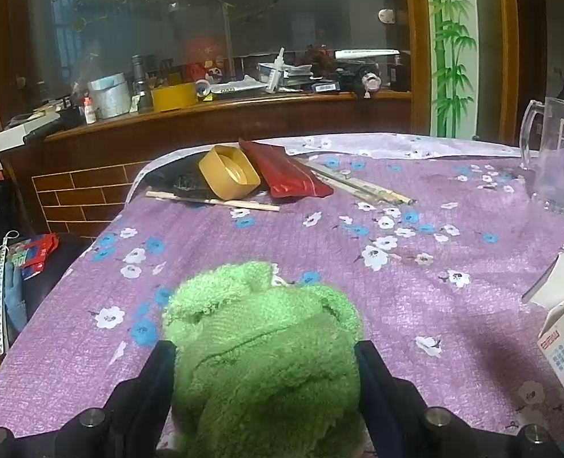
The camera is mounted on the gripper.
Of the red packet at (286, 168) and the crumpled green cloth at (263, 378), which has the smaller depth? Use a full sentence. Comparing the red packet at (286, 168) with the crumpled green cloth at (263, 378), the nearer to the camera is the crumpled green cloth.
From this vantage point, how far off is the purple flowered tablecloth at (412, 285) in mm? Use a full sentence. Looking through the camera, the purple flowered tablecloth at (412, 285) is about 258 mm away.
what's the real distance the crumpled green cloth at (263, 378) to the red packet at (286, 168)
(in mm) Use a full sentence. The red packet at (286, 168) lies at a distance from the crumpled green cloth at (263, 378) of about 397 mm.
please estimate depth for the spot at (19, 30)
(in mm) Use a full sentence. In camera coordinates, the spot at (19, 30) has a depth of 822 mm.
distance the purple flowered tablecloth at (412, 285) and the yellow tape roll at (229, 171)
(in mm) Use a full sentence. The Euclidean distance from the purple flowered tablecloth at (412, 285) to the yellow tape roll at (229, 171) measures 270 mm.
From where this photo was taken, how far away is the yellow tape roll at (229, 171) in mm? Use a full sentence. The z-distance from the camera to the yellow tape roll at (229, 171) is 436 mm.
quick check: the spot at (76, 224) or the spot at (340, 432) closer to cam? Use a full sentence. In this photo, of the spot at (76, 224) and the spot at (340, 432), the one closer to the camera is the spot at (340, 432).
